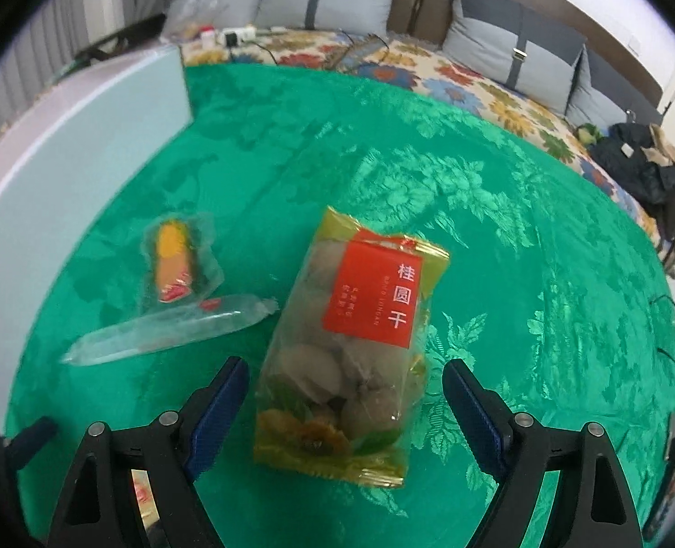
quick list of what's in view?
Snack packets, clear plastic tube, green tablecloth, cushions, gripper
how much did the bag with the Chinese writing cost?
I can't tell its price from the photo.
I need the actual distance from the small orange snack packet near 176,261 to the red label near 374,293, not the on-screen one. Roughly is fine. Answer in a sentence.
A string stretched from the small orange snack packet near 176,261 to the red label near 374,293 would measure 5 inches.
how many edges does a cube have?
12 edges
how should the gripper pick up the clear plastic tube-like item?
Gently, with a light squeeze
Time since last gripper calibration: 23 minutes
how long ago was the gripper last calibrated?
It was last calibrated 23 minutes ago.
Find the distance between the surface at 239,451 and the camera. Roughly is fine. Answer in a sentence.
From the viewpoint of this photo, the surface at 239,451 is 5 inches away.
